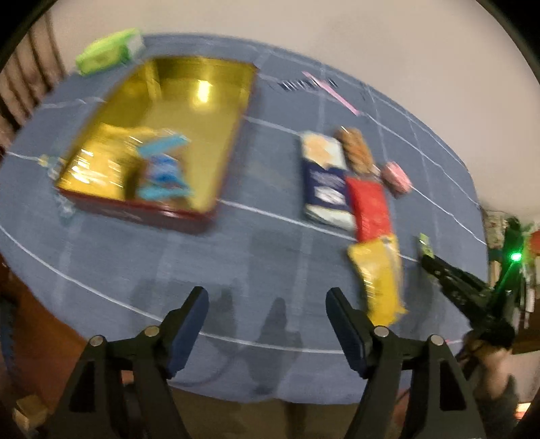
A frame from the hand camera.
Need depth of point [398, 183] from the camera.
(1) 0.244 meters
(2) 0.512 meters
(1)
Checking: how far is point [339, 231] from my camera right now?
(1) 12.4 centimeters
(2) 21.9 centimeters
(2)
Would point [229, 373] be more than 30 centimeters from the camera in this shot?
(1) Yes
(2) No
(2)
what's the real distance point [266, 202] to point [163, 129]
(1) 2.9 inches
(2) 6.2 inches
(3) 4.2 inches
(2)
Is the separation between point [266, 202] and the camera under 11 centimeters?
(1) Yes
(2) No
(2)
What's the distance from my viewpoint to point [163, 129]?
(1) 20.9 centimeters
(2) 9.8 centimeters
(1)
